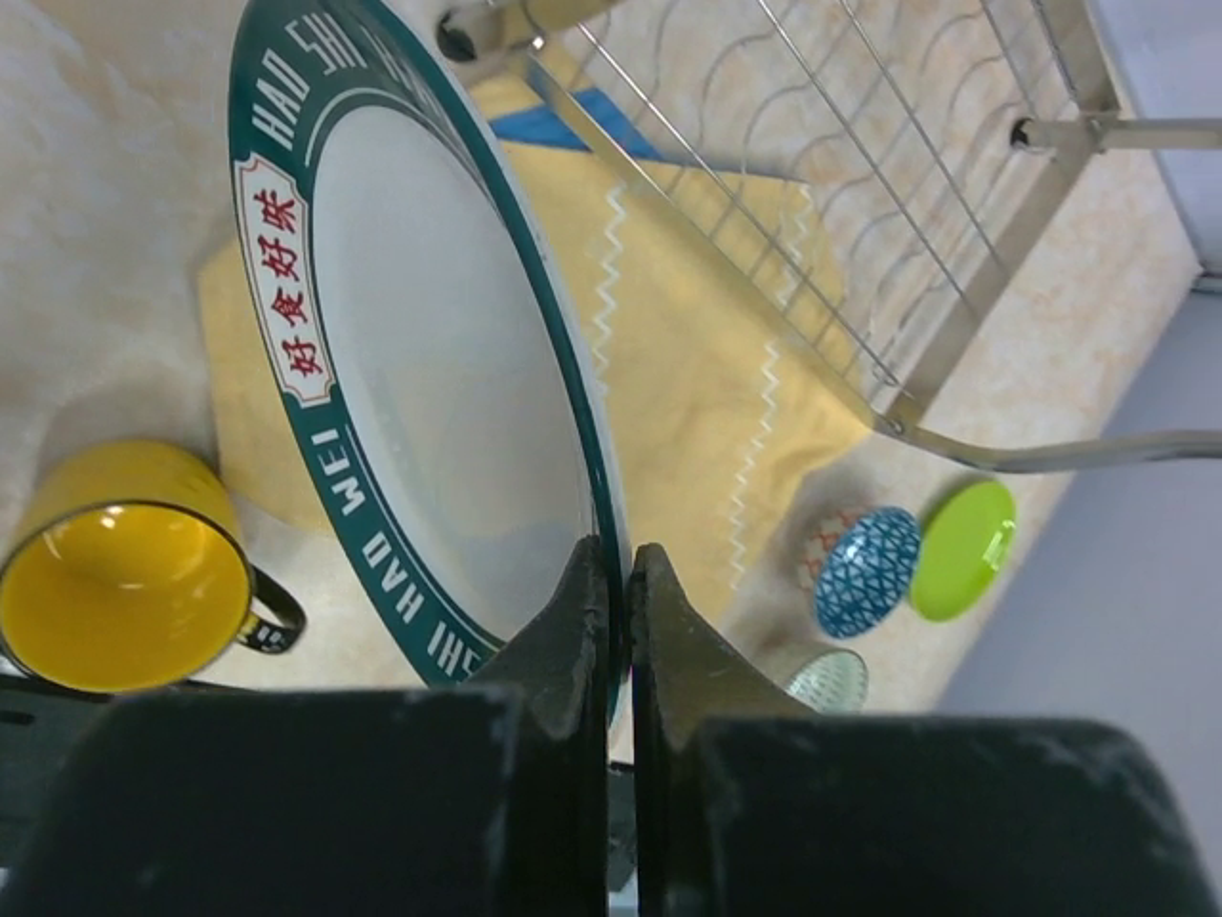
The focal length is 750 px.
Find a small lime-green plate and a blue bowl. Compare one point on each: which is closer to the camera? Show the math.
Small lime-green plate: pixel (969, 533), depth ≈ 73.5 cm
Blue bowl: pixel (863, 581), depth ≈ 63.2 cm
Depths: 63.2 < 73.5
Closer to the camera: blue bowl
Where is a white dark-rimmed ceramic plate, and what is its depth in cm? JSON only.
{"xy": [426, 352], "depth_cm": 19.8}
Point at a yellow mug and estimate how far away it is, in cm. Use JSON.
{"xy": [128, 581], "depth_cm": 34.5}
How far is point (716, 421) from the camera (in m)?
0.507
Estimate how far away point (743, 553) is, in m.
0.568
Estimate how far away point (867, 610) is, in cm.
62.0
